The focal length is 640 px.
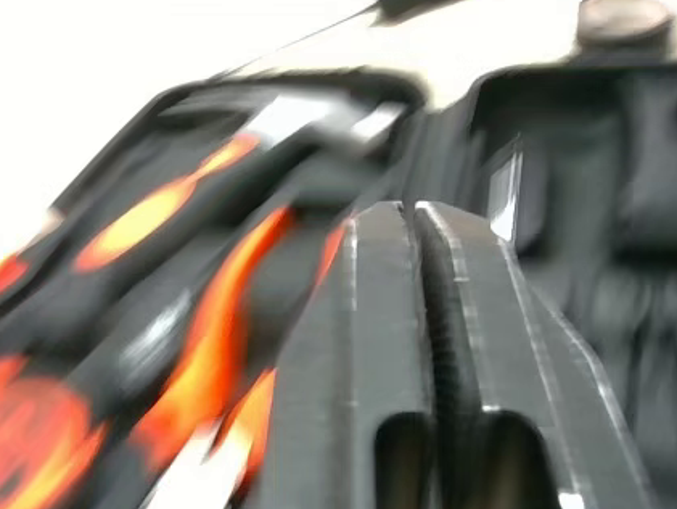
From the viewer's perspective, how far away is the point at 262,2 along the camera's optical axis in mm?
412

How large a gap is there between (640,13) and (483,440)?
285 millimetres

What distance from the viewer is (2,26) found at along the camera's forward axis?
18.82 inches

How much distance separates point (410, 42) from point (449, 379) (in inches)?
11.82

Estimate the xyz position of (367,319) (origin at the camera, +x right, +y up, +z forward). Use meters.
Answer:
(0.003, -0.007, 0.064)

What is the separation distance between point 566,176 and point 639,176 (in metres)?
0.031

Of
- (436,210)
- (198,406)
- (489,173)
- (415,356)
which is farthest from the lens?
(489,173)

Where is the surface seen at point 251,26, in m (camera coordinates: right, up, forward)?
(-0.052, 0.138, 0.388)

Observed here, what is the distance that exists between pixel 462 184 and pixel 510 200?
17mm

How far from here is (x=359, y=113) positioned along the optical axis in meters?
0.256

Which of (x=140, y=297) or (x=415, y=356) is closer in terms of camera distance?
(x=415, y=356)

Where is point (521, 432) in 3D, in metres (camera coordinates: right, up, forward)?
(0.017, -0.016, 0.056)

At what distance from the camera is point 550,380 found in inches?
2.33

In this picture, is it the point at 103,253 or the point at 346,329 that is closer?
the point at 346,329

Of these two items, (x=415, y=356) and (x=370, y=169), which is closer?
(x=415, y=356)

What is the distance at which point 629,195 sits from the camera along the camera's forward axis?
7.39 inches

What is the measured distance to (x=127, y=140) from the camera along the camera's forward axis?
0.275 meters

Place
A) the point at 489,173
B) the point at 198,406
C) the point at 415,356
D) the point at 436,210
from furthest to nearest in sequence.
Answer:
the point at 489,173
the point at 198,406
the point at 436,210
the point at 415,356

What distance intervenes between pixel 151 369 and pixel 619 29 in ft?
0.789

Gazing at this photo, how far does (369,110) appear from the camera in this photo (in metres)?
0.257

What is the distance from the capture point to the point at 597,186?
21.2cm

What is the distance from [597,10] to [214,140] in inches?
7.34

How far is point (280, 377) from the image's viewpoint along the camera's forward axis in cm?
6.1
